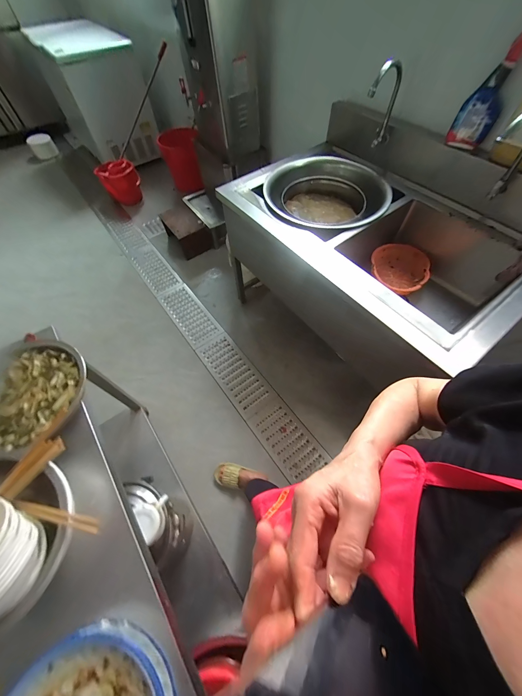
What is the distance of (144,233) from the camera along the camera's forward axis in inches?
85.52

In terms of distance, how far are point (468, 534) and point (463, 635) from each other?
5.5 cm

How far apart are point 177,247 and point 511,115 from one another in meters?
1.84

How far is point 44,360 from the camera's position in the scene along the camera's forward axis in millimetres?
608

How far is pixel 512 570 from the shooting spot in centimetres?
14.8

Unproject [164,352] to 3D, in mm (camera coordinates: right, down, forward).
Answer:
(-638, 32, 1621)

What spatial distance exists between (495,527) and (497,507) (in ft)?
0.04

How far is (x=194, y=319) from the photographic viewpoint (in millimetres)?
1708

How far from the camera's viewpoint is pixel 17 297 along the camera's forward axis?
1.79 meters

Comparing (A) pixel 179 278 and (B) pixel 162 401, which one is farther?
(A) pixel 179 278

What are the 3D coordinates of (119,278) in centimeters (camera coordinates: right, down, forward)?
(-110.8, -54.2, 192.6)

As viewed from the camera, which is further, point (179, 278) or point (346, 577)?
point (179, 278)

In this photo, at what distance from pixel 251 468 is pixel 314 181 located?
56.79 inches

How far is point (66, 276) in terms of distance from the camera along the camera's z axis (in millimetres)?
1895

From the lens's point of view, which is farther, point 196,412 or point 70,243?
point 70,243

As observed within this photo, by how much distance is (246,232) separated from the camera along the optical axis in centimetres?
115.5

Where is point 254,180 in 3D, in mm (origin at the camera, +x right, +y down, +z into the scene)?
(-29, -779, 1148)

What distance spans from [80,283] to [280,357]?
1.62 metres

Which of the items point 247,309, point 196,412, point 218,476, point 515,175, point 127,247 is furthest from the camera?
point 127,247

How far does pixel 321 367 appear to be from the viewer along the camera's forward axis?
1.42 metres

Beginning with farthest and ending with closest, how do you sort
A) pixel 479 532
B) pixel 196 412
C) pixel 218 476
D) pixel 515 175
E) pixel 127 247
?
pixel 127 247 → pixel 196 412 → pixel 218 476 → pixel 515 175 → pixel 479 532

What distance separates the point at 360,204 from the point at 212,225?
1.14 meters

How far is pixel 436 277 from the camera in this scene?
110.0cm
